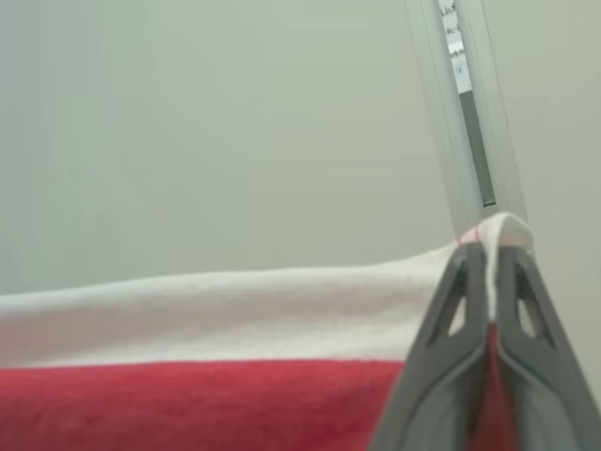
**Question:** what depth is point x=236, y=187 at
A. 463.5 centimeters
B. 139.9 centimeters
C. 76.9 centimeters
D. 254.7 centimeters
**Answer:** C. 76.9 centimeters

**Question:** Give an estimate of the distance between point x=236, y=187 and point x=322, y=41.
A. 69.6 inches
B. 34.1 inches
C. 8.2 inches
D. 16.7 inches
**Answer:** C. 8.2 inches

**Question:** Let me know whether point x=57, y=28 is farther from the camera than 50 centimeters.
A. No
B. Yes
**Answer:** B. Yes

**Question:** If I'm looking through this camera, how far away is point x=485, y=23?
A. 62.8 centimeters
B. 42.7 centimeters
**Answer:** A. 62.8 centimeters

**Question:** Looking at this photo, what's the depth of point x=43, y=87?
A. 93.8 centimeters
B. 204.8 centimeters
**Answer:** A. 93.8 centimeters

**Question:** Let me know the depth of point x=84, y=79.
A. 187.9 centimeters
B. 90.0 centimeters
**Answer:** B. 90.0 centimeters

